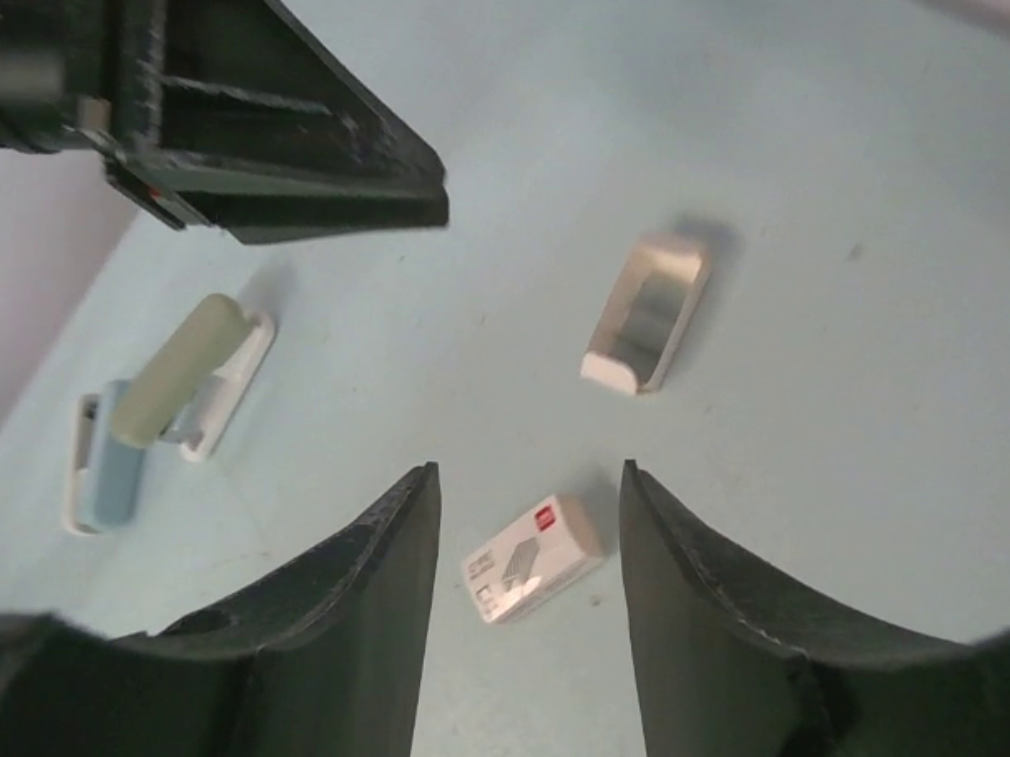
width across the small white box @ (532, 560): 3.1 cm
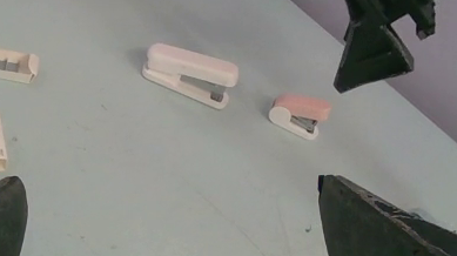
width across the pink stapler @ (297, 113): 5.7 cm
